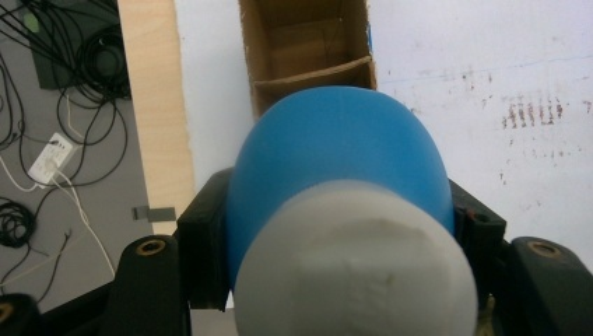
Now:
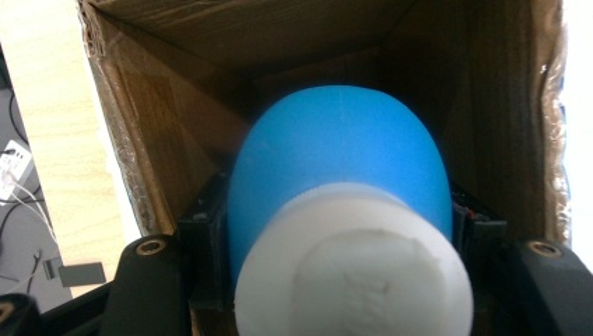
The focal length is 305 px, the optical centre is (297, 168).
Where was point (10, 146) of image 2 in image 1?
[54, 137]
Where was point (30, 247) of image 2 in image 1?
[61, 226]
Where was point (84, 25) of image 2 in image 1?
[251, 89]
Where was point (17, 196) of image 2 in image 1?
[56, 181]
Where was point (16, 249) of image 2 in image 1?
[49, 227]
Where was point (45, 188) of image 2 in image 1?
[144, 158]
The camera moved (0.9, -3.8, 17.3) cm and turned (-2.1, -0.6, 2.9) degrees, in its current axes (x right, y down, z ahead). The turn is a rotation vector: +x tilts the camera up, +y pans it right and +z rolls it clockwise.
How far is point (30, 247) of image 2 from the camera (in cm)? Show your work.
In image 1: (61, 226)
Lens distortion: small
With the camera's turn undone = (61, 226) rotated by (2.1, 0.6, -2.9) degrees = (71, 226)
Disparity in x = 71 − 30 = 41 px
Pixels from centre = 71 − 297 = -226 px
Depth = (focal length × move right − pixels from centre × move ahead) / disparity = (305 × 0.9 − (-226) × 17.3) / 41 = (274.5 − (-3909.8)) / 41 = 4184.3 / 41 = 102.1 cm
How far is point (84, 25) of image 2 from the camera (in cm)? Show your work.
In image 1: (251, 89)
Lens distortion: small
With the camera's turn undone = (251, 89) rotated by (2.1, 0.6, -2.9) degrees = (250, 79)
Disparity in x = 250 − 84 = 166 px
Pixels from centre = 250 − 297 = -47 px
Depth = (focal length × move right − pixels from centre × move ahead) / disparity = (305 × 0.9 − (-47) × 17.3) / 166 = (274.5 − (-813.1)) / 166 = 1087.6 / 166 = 6.6 cm
